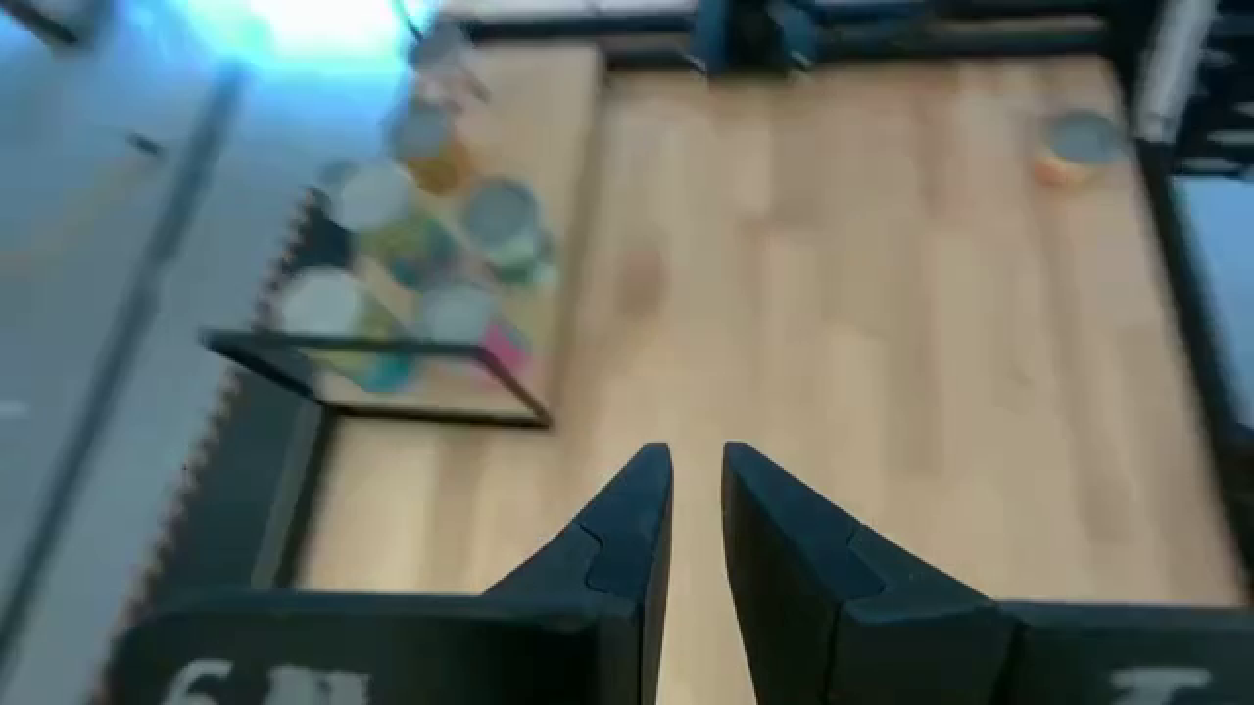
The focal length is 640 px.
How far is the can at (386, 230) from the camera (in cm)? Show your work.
Actual span ≈ 6.3 cm
Edges: (359, 251), (420, 205)
Span in the image = √((420 - 359)² + (251 - 205)²) = 76 px
Distance = focal length · actual span / span in the image = 640 · 6.3 / 76 = 53.1 cm
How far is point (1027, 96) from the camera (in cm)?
62.5
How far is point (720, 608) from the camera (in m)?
0.48
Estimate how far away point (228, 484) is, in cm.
56.8
